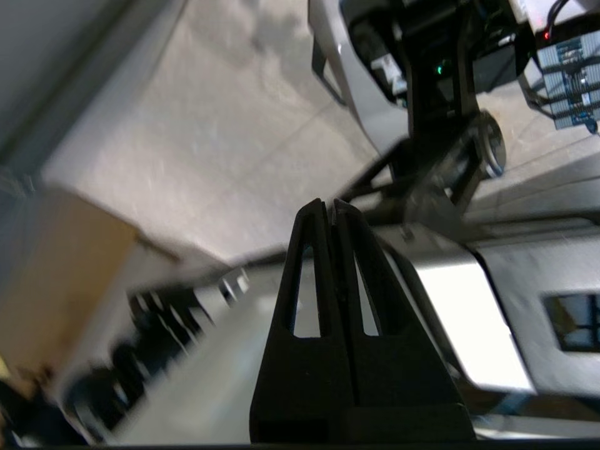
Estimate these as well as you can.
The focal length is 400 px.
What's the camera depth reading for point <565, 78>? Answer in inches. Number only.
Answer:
27.1
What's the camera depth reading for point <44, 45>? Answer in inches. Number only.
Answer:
18.2
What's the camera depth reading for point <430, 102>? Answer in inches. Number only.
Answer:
26.5
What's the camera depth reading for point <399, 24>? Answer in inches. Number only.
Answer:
27.6
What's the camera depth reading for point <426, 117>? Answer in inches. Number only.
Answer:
25.6
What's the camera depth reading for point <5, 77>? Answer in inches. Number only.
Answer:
16.4
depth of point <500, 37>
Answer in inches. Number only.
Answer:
29.8
